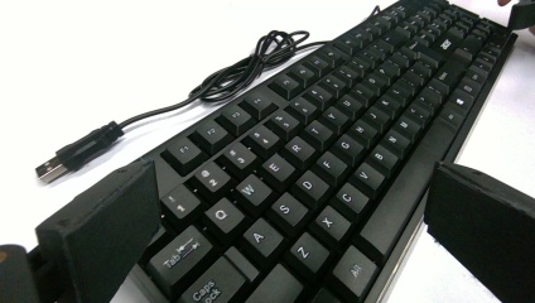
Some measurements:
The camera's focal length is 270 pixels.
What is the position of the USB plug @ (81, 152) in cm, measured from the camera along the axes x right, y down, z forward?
(-9.9, 0.1, 14.6)
